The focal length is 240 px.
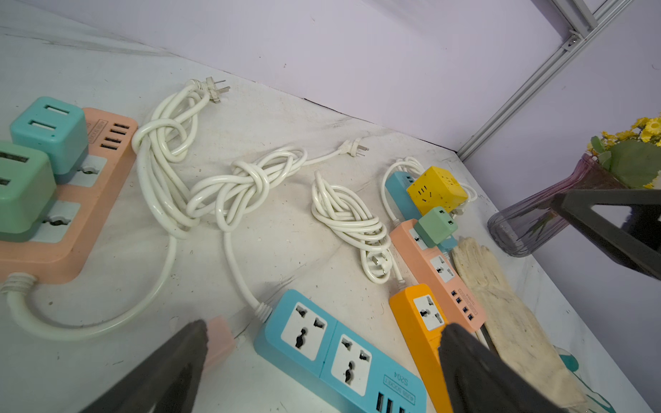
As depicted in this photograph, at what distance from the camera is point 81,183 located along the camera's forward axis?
0.635 ft

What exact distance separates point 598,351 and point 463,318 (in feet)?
1.351

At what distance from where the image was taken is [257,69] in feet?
1.487

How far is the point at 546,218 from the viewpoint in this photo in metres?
0.504

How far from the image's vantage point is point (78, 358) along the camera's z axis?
0.161 m

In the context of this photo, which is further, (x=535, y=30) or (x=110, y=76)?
(x=535, y=30)

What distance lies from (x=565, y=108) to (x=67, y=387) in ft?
3.139

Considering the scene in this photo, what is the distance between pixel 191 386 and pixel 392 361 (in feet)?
0.651

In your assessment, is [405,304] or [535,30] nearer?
[405,304]

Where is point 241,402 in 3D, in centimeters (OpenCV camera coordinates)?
(-6.9, 14.1, 18.8)

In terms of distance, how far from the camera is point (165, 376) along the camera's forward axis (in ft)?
0.234

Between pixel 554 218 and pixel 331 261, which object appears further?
pixel 554 218

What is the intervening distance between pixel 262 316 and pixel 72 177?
190mm

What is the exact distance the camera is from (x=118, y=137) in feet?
0.765

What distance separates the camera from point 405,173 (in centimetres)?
48.2

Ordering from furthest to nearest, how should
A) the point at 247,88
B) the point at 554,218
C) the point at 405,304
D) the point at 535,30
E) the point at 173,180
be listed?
the point at 535,30 → the point at 554,218 → the point at 247,88 → the point at 405,304 → the point at 173,180

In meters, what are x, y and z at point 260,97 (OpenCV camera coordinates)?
(-0.135, -0.194, 0.452)

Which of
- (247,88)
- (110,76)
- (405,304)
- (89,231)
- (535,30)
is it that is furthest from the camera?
(535,30)

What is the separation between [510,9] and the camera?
1.657 feet

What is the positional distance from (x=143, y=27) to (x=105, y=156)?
0.921 feet

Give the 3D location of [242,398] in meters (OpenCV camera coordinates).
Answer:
(-0.069, 0.139, 0.190)

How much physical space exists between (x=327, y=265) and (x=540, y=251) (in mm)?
638

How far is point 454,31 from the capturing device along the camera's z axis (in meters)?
0.504
